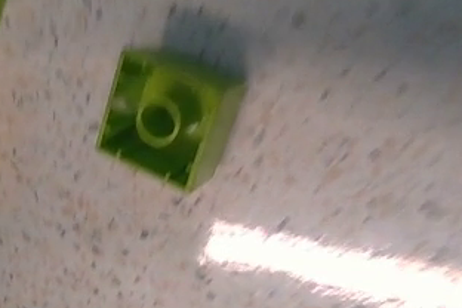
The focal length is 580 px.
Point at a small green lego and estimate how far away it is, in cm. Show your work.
Pixel: (171, 105)
Opposite edges: (147, 171), (188, 59)
Span in the image = √((188 - 147)² + (171 - 59)²) = 119 px
Physical span ≈ 3.4 cm
Distance = focal length × physical span / span in the image = 580 × 3.4 / 119 = 16.6 cm
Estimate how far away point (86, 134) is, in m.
0.20
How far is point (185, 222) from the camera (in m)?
0.19
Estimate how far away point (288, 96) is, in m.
0.17
